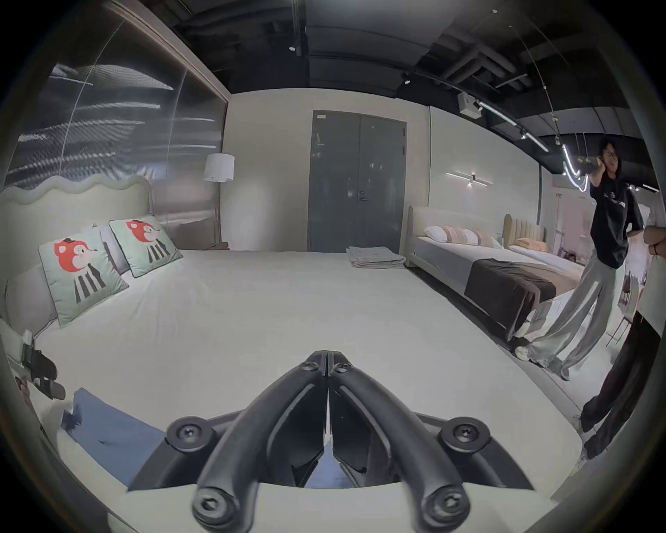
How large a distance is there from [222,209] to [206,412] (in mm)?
3049

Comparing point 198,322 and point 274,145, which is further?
point 274,145

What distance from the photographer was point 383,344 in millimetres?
457

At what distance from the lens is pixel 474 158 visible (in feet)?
8.557

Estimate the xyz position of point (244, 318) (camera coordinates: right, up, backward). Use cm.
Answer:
(-25.8, -14.6, -52.2)

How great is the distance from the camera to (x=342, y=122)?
2.420m

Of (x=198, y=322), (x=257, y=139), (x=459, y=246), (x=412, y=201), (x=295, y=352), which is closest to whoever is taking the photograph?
(x=295, y=352)

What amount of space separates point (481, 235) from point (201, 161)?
4.183 meters

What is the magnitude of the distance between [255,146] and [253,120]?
473mm

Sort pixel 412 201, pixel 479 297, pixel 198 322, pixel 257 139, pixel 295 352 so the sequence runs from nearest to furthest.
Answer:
pixel 295 352
pixel 198 322
pixel 479 297
pixel 257 139
pixel 412 201

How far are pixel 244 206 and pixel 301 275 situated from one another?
2.329 meters

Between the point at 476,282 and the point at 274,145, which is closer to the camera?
the point at 476,282

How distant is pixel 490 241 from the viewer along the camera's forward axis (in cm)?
248.9

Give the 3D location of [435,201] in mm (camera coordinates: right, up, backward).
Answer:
(1680, 1085, -2828)

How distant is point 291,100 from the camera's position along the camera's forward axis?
7.363 feet

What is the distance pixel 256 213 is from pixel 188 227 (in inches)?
41.89

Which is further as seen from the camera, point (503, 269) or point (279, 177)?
point (279, 177)

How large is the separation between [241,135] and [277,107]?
0.705m

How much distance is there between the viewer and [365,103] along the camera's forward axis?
2.333m

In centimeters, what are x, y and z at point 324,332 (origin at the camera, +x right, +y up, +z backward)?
(-2.2, -16.9, -49.5)

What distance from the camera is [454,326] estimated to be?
1.725 ft

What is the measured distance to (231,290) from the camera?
0.689 meters

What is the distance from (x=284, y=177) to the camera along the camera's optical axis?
2.613 meters
